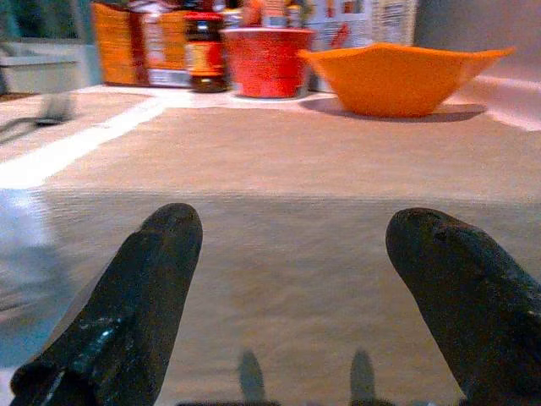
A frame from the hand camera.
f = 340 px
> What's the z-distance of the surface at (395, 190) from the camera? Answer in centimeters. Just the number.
16.7
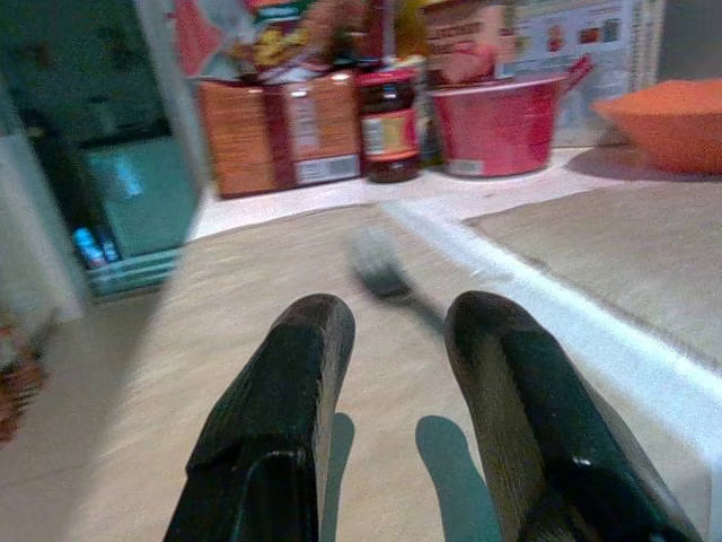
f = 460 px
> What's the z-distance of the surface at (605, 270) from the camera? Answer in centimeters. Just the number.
23.7
